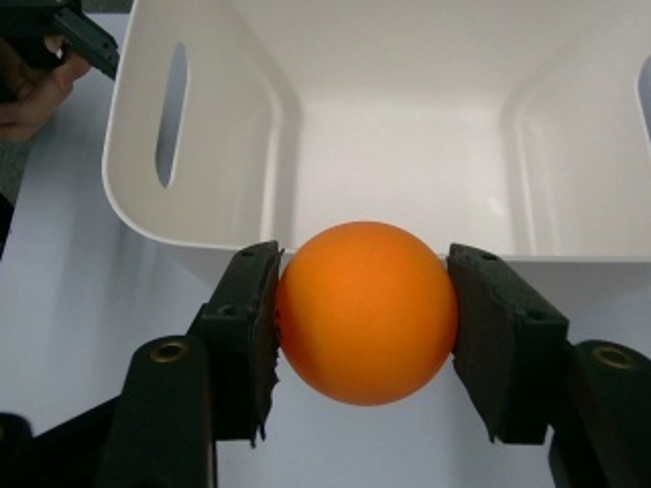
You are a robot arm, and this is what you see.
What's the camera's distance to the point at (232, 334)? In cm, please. 6.9 cm
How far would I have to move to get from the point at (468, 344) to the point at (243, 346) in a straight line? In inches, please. 1.7 in
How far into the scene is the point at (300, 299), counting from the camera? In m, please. 0.085 m
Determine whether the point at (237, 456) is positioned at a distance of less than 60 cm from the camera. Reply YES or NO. YES
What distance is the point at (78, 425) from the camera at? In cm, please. 6.3 cm
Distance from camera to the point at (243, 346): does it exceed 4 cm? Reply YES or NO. YES
